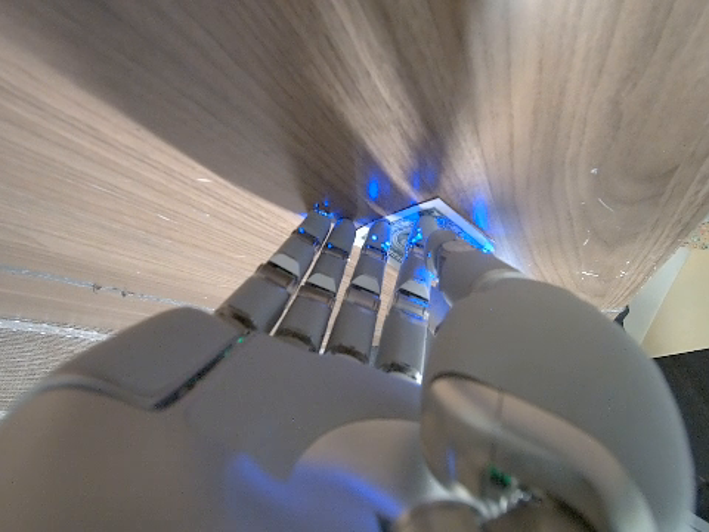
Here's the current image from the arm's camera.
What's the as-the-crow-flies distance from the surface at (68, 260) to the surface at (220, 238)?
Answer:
13.2cm
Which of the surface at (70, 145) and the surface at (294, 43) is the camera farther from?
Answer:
The surface at (70, 145)
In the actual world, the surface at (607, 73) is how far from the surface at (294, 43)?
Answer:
9.4cm
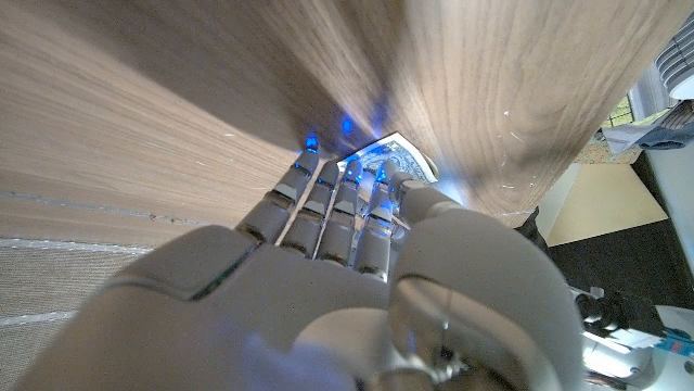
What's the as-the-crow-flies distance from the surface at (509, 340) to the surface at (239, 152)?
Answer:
18.0cm
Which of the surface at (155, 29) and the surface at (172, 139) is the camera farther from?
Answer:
The surface at (172, 139)
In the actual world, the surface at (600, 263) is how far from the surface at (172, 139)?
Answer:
205.3cm
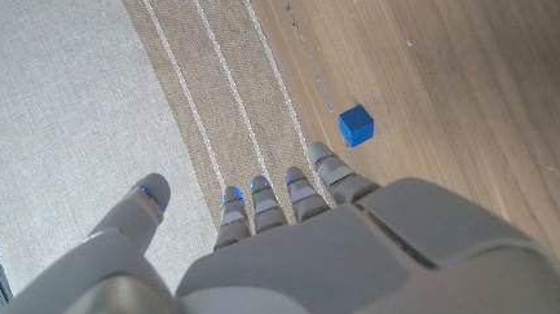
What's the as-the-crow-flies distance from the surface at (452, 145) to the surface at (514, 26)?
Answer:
8.3cm
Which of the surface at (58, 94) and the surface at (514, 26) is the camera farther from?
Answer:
The surface at (58, 94)
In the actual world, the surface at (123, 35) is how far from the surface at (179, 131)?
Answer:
25.0cm
